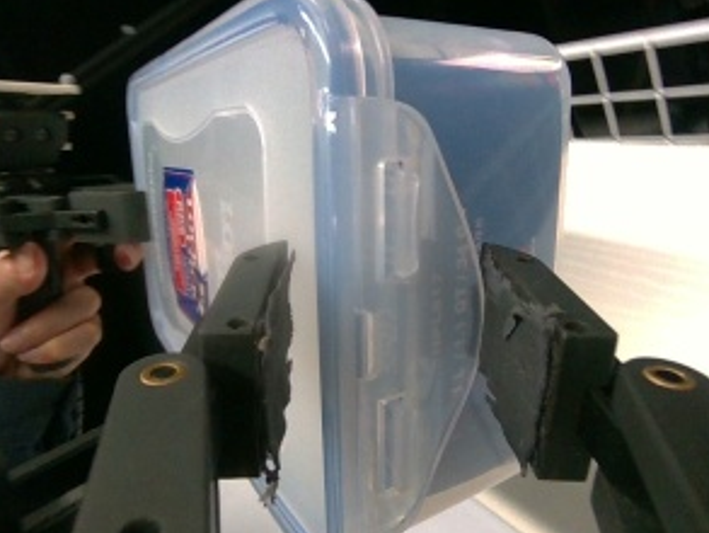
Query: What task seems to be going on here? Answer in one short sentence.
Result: A gripper seems to be reaching for the side latch of a plastic storage box.
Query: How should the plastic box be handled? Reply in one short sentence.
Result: Hold the box steady and move its side flap gently so the thin plastic hinge doesn't crack.
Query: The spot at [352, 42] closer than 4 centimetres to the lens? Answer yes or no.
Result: No
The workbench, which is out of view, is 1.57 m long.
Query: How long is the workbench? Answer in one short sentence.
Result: The workbench is 1.57 m long.
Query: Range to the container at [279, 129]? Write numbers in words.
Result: Twelve centimetres
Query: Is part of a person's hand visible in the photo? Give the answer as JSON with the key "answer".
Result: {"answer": "yes"}
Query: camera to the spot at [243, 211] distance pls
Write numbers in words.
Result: Seventeen centimetres
